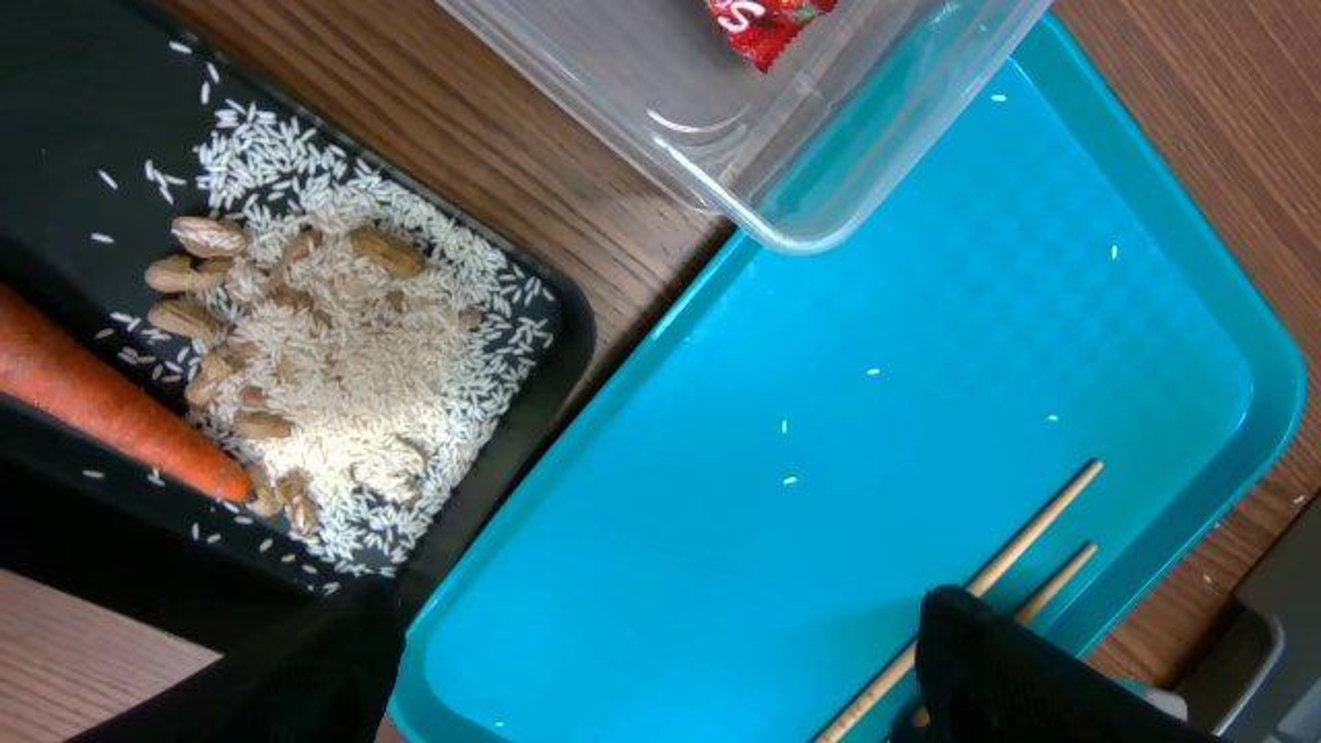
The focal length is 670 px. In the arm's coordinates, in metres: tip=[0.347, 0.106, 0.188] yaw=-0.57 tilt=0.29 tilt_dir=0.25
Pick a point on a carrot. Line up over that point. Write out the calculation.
Carrot: at (56, 378)
Where the gripper would land: (568, 346)
Offset right in the image ≈ -0.173 m
Offset up in the image ≈ -0.003 m
Image right, in the arm's axes = (cos(yaw), sin(yaw)) = (cos(-0.57), sin(-0.57)) = (0.842, -0.540)
Image up, in the arm's axes = (-sin(yaw), cos(yaw)) = (0.540, 0.842)
Move = offset right · image right + offset up · image up = -0.173 · (0.842, -0.540) + (-0.003) · (0.540, 0.842) = (-0.147, 0.091) m
New position = tip + move = (0.347, 0.106) + (-0.147, 0.091) = (0.200, 0.197) m
Distance to move = √((-0.147)² + 0.091²) = 0.173 m
Lined up already (within 0.02 m)? 0.173 ≥ 0.02, so no
